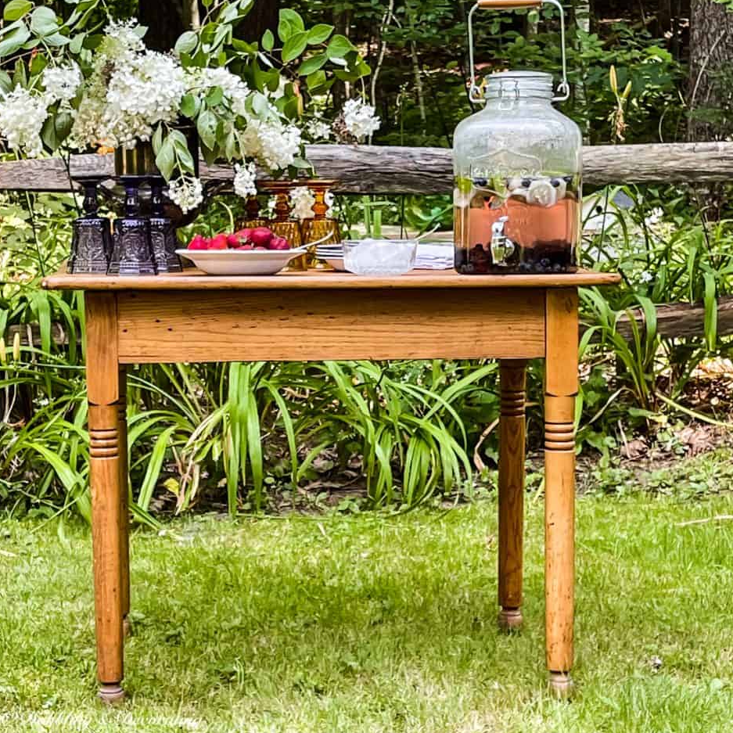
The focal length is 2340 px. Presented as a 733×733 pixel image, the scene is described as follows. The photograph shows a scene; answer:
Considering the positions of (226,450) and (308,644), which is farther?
(226,450)

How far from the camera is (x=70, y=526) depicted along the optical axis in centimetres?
758

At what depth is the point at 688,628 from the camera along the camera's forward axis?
5.71 meters

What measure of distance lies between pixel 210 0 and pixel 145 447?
3369 mm

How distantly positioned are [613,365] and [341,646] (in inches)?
158

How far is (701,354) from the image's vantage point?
9.15m

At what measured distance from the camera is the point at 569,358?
4742 millimetres

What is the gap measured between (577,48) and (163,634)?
9.50 m

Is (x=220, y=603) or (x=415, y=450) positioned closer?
(x=220, y=603)

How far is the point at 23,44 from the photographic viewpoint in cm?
494

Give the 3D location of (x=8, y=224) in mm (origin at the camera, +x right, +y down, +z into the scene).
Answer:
(-1395, -555, 9141)

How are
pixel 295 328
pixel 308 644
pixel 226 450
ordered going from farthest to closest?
pixel 226 450 > pixel 308 644 > pixel 295 328

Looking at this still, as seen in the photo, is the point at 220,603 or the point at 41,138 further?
the point at 220,603

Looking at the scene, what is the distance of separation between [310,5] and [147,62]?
48.4 ft

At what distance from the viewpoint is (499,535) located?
5778mm

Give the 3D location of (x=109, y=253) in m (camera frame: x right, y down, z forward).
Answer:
(-0.54, -0.24, 4.91)

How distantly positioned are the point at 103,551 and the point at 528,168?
3.81ft

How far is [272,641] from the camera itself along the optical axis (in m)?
5.65

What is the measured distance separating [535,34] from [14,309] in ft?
28.0

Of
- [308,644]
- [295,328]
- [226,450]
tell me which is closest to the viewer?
[295,328]

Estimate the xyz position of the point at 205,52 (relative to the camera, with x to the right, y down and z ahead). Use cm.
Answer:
(-35, -68, 505)

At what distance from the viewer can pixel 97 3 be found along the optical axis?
4971mm

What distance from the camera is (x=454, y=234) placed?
15.8ft
